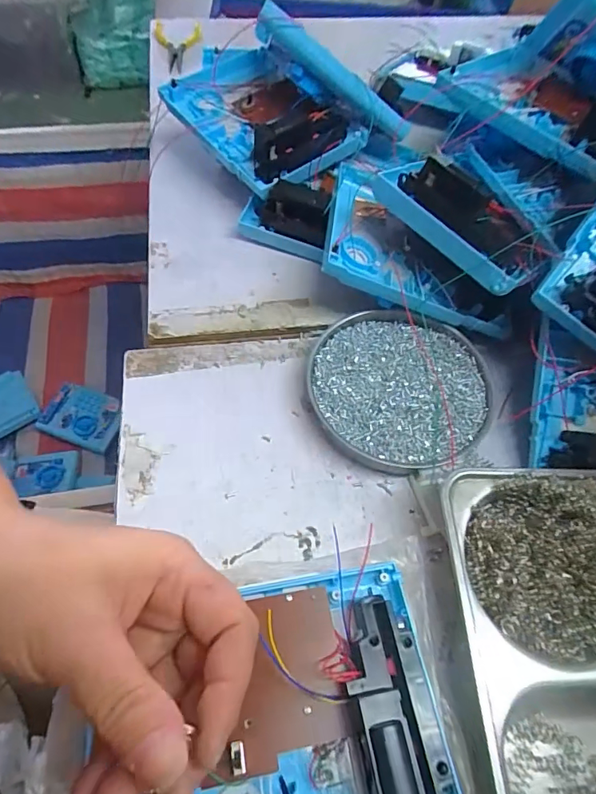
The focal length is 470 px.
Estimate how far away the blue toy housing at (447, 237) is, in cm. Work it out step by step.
Opposite edges: (385, 170), (523, 285)
True span ≈ 13.1 cm
Span in the image = sqrt((523 - 385)^2 + (285 - 170)^2) = 180 px
Depth = focal length * true span / span in the image = 470 * 13.1 / 180 = 34.2 cm
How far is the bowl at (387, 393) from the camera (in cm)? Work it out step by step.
Opposite edges: (306, 393), (491, 393)
True span ≈ 14.1 cm
Span in the image = 491 - 306 = 185 px
Depth = focal length * true span / span in the image = 470 * 14.1 / 185 = 35.8 cm
